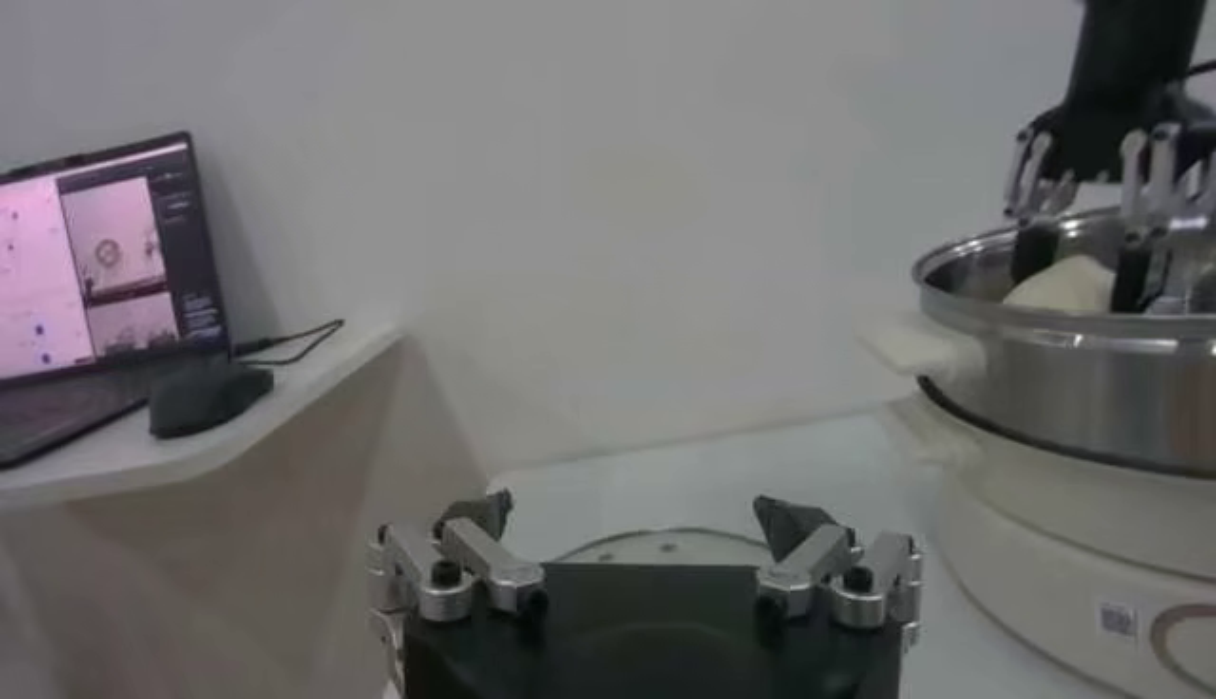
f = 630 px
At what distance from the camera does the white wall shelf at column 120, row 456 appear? The camera is 17.4 inches from the white wall shelf at column 120, row 456.
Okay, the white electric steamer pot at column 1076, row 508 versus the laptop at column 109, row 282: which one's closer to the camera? Should be the white electric steamer pot.
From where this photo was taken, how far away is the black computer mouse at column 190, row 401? It's about 18.2 inches away.
